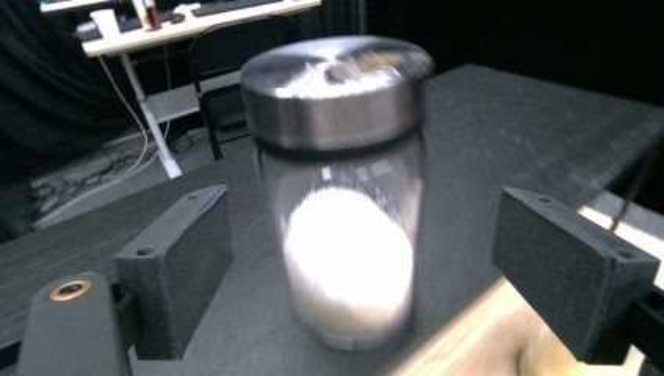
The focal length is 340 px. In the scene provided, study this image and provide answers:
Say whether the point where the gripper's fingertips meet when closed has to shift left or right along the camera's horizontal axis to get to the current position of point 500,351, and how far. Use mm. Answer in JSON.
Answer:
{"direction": "right", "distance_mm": 149}

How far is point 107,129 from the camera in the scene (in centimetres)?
216.1

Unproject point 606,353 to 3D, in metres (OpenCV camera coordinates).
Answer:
(0.057, 0.034, 0.070)

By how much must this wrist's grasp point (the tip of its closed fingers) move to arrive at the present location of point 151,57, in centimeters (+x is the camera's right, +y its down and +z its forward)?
(-109.2, -79.2, 190.5)

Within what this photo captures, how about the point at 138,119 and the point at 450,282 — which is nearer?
the point at 450,282

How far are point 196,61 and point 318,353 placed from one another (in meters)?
1.404

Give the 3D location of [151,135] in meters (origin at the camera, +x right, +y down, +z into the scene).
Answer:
(-1.229, -0.359, 2.296)

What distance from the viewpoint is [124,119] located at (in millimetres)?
2203

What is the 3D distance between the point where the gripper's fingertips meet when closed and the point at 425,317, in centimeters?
26.8

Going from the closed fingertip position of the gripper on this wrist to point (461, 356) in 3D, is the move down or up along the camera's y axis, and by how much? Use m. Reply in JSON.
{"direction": "down", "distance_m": 0.151}

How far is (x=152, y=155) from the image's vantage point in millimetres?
2130

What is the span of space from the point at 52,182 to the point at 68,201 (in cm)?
28.4

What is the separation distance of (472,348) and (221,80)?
1674mm

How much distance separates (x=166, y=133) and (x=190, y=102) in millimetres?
351

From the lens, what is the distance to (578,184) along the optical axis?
1.564 feet

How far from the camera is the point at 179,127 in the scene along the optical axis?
2.184 metres

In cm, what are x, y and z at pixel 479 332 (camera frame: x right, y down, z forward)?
(14.5, 14.2, 33.3)

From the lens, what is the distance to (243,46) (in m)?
1.439

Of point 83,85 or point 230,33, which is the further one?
point 83,85

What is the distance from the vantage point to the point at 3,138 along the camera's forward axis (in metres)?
1.818

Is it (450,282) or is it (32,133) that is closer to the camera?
(450,282)

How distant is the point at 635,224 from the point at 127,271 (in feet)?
1.951

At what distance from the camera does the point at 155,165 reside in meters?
2.023

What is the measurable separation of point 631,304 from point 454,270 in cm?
33.3

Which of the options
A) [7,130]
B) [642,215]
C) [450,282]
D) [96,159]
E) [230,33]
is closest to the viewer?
[450,282]

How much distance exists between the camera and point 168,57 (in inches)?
80.85

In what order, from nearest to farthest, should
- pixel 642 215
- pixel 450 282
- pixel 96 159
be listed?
pixel 450 282
pixel 642 215
pixel 96 159
